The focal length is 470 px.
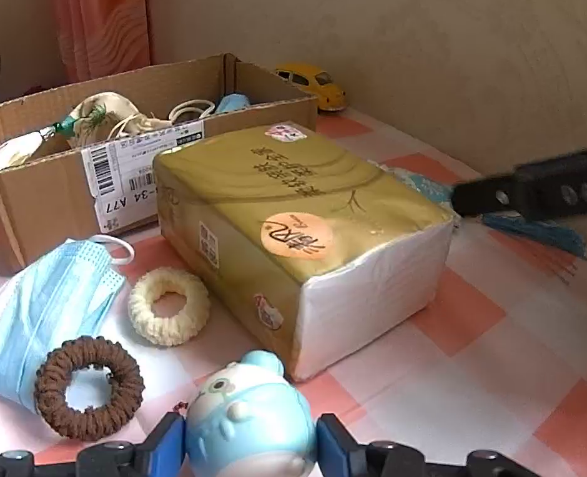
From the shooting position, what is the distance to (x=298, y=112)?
0.312 m

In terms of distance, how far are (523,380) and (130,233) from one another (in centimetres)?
24.3

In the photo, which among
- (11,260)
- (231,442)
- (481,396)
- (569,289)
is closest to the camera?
(231,442)

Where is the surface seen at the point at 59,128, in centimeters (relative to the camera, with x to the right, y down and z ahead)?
(-16.9, -8.7, 30.7)

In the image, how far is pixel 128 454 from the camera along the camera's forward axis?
9.2cm

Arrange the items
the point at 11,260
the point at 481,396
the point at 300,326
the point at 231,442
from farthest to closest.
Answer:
the point at 11,260
the point at 481,396
the point at 300,326
the point at 231,442

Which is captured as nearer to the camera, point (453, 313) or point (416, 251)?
point (416, 251)

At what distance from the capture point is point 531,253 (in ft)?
0.970

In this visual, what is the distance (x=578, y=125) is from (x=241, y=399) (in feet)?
1.083

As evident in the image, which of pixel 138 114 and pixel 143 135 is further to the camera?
pixel 138 114

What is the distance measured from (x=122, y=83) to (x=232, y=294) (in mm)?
235

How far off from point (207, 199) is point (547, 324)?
200 millimetres

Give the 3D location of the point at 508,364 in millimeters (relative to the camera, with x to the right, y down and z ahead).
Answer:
(111, 60, 214)

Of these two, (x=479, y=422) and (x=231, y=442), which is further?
(x=479, y=422)

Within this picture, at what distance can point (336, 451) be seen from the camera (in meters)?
0.107

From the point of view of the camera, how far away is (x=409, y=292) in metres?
0.217

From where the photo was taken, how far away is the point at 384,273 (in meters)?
0.194

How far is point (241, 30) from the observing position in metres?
0.613

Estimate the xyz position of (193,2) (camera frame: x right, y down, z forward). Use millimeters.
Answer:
(-151, -394, 681)

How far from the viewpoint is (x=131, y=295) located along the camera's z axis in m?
0.221

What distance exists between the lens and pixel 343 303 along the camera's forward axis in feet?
0.605

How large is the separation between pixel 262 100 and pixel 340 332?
0.772ft

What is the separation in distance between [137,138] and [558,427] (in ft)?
0.878
